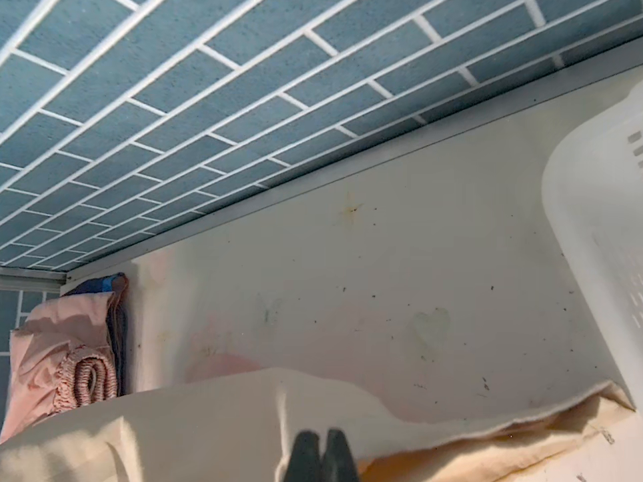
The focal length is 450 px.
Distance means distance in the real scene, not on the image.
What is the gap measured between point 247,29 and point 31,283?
76.1 centimetres

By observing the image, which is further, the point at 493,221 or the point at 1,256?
the point at 1,256

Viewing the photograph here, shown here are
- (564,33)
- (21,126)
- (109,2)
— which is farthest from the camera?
(21,126)

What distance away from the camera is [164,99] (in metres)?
0.357

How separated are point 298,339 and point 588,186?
316 millimetres

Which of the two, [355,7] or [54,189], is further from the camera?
[54,189]

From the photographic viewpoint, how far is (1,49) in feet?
0.928

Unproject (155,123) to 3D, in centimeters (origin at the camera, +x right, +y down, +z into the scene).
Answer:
(-14.8, -9.9, 39.2)

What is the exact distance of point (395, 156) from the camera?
44.1 cm

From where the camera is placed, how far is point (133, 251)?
0.710m

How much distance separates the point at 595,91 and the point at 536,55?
5.0 centimetres

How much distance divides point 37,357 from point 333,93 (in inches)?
21.20

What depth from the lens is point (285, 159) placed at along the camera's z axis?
48.4cm

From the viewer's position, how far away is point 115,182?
50.2cm

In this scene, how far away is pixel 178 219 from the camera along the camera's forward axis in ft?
2.117

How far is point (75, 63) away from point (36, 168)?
0.196 meters

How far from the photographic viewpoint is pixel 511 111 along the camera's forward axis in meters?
0.378

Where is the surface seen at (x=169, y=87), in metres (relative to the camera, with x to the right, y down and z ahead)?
(-0.120, -0.113, 0.342)

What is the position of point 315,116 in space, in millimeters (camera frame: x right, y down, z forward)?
(-6, -108, 404)

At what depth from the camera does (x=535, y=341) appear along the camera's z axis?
1.145 ft

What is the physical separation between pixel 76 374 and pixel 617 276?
1.996ft

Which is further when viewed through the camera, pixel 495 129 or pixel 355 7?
pixel 495 129

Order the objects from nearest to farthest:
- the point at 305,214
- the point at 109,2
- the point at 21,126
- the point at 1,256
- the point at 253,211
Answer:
the point at 109,2, the point at 21,126, the point at 305,214, the point at 253,211, the point at 1,256
